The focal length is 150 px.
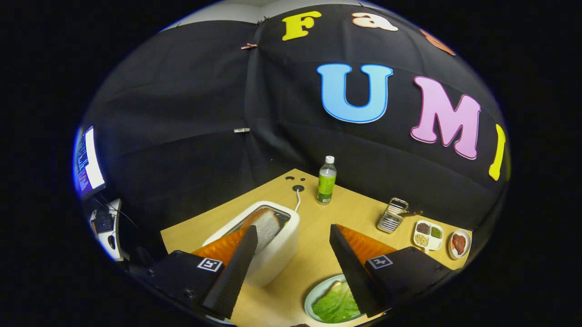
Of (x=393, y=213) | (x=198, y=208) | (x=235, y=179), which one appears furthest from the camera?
(x=235, y=179)

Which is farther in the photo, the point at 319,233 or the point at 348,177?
the point at 348,177

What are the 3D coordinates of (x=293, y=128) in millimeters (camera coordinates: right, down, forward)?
(-13, -262, 797)

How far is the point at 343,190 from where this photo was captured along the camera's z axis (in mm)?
677

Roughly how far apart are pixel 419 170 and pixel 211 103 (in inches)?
42.17

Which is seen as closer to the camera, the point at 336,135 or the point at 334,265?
the point at 334,265

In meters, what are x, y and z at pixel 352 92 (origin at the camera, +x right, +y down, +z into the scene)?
(0.246, -0.380, 0.529)

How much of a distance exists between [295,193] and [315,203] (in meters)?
0.12

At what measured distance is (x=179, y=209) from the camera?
63.3 centimetres

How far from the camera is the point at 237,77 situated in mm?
669

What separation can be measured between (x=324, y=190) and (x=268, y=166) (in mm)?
558

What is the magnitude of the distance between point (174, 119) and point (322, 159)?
80.5 cm

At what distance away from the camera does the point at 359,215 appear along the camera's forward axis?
20.45 inches

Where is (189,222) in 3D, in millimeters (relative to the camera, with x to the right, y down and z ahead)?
(-379, 219, 403)

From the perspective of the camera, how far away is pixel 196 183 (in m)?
0.70

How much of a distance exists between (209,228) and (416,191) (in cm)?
84.5

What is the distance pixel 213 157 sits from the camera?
0.75 m

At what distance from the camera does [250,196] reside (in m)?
0.63

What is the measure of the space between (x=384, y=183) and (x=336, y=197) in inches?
9.51

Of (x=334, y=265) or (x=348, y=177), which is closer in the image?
(x=334, y=265)

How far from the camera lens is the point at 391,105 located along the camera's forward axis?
0.45 meters

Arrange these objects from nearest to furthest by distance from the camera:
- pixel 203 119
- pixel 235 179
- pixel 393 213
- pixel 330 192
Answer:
pixel 393 213
pixel 330 192
pixel 203 119
pixel 235 179

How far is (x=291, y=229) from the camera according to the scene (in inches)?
10.72
